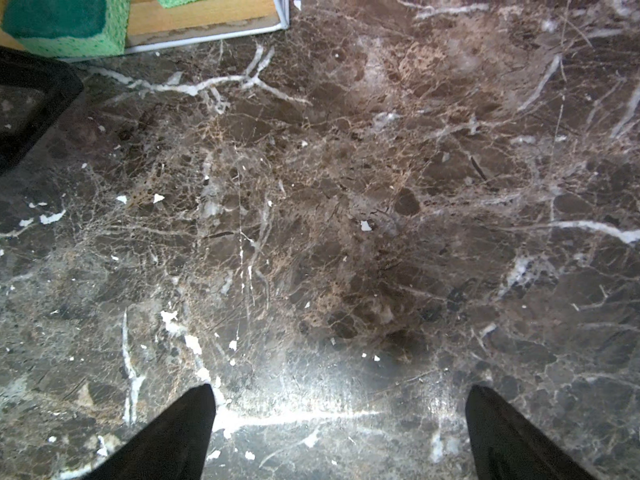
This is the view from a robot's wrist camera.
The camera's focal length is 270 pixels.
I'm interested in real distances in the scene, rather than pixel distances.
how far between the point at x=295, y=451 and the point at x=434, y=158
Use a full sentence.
The estimated distance from the point at x=434, y=158 to the point at x=295, y=451 is 0.199 m.

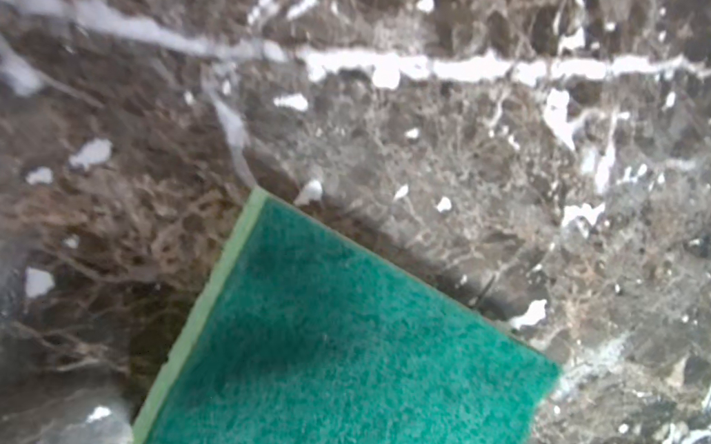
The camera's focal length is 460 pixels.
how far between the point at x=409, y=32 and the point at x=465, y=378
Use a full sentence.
The estimated distance from the point at x=465, y=378 to the point at x=409, y=32 is 0.093 m.

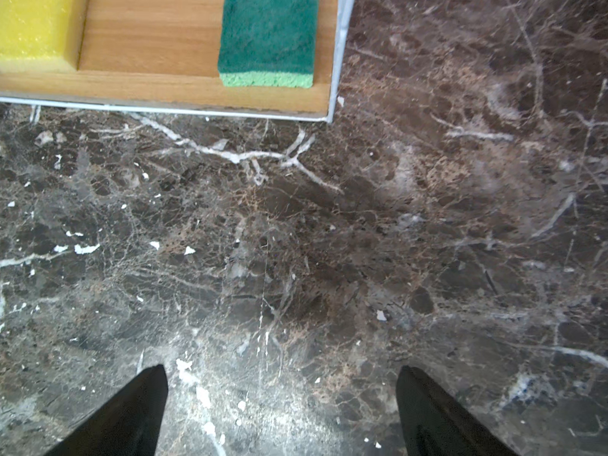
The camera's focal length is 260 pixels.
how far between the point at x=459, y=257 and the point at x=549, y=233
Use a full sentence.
The estimated distance from the point at x=549, y=233 to the point at x=459, y=257 is 0.065 m.

